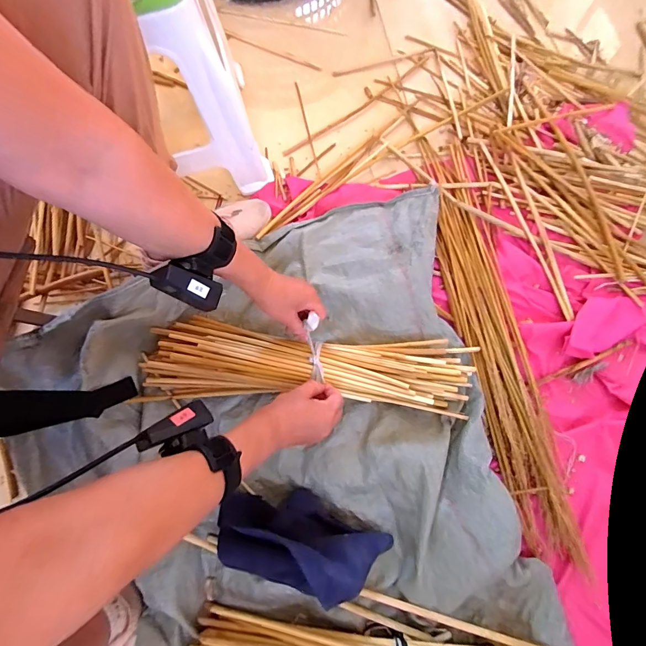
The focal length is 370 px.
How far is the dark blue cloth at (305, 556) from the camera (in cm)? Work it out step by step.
Endpoints: (219, 508), (369, 572)
Physical span ≈ 21.6 cm
Span in pixels = √((369 - 219)² + (572 - 508)²) = 163 px
Distance from the camera = focal length × physical span / span in pixels = 370 × 21.6 / 163 = 49.0 cm
